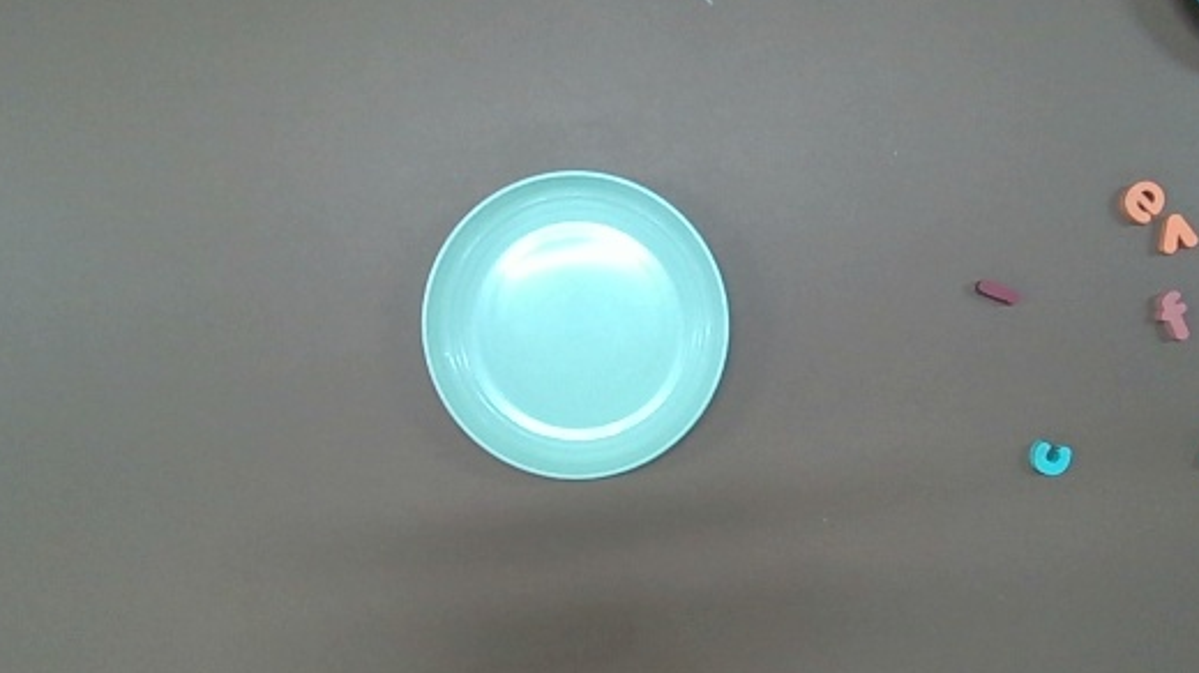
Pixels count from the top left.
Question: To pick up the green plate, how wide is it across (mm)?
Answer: 196

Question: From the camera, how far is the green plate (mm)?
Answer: 592

